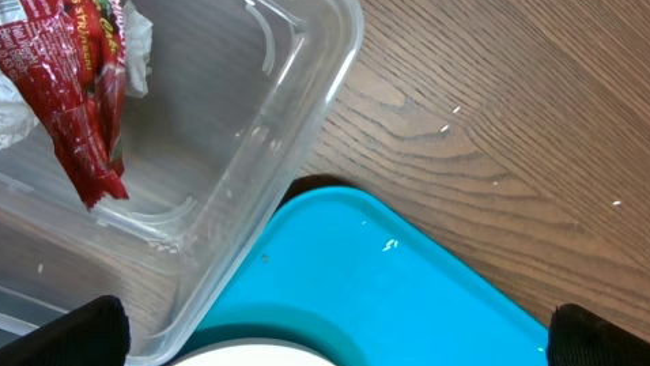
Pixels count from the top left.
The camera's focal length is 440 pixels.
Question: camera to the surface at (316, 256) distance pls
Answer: 309 millimetres.

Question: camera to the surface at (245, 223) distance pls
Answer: 291 millimetres.

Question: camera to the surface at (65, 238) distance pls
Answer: 278 millimetres.

